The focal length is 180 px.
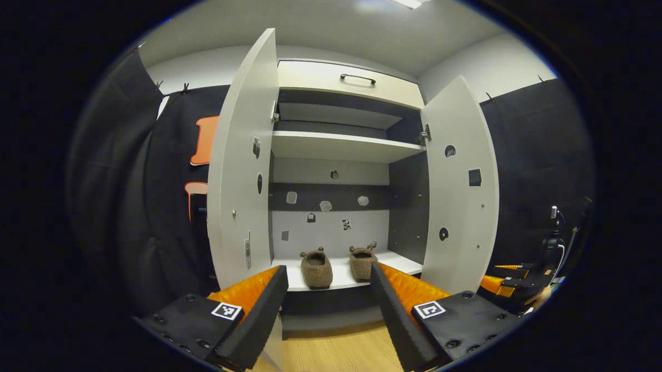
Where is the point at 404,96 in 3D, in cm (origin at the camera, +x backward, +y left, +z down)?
(-52.6, -26.7, -36.7)

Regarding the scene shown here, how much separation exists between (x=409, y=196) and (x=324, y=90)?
53.4cm

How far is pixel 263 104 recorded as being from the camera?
0.285 meters

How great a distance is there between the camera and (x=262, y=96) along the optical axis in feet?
0.873

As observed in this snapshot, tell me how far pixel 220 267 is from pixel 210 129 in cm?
89.4

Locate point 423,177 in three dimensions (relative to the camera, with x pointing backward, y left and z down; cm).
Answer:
(-57.8, -33.3, -3.3)

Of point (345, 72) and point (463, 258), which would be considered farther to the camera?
point (345, 72)

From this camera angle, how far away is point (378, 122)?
0.708 meters

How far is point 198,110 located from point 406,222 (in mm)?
1258

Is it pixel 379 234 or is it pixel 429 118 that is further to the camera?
pixel 379 234

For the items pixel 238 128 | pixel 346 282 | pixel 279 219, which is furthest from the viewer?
pixel 279 219

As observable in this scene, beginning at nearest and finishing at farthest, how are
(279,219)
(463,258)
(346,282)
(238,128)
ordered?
(238,128) → (463,258) → (346,282) → (279,219)

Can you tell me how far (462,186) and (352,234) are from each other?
0.500 metres

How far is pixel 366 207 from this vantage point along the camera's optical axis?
2.500ft

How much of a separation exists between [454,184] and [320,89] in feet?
1.693

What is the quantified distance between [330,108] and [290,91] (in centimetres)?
17.8

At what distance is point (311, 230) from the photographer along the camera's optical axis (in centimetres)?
70.2

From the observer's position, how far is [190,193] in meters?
0.670

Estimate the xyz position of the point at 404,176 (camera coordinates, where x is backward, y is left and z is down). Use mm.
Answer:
(-685, -302, -45)

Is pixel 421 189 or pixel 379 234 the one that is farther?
pixel 379 234

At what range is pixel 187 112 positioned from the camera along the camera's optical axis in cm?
69.3

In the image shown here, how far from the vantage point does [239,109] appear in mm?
168

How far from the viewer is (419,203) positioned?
0.597 meters
